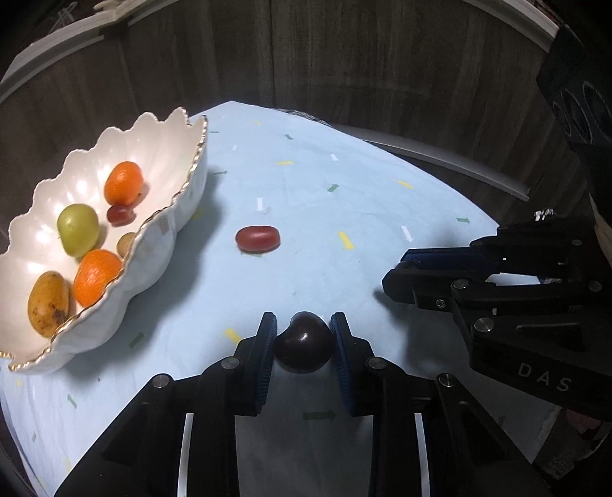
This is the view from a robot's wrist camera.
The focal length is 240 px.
the red oval fruit seen at (257, 238) is the destination; in depth from the camera, the dark purple plum goes farther
direction to move the white scalloped bowl seen at (168, 237) to reach the dark purple plum, left or right: right
In image terms, the vertical direction the dark purple plum must move to reach the white scalloped bowl seen at (168, 237) is up.
Toward the dark purple plum, the red oval fruit seen at (257, 238) must move in the image in this vertical direction: down.
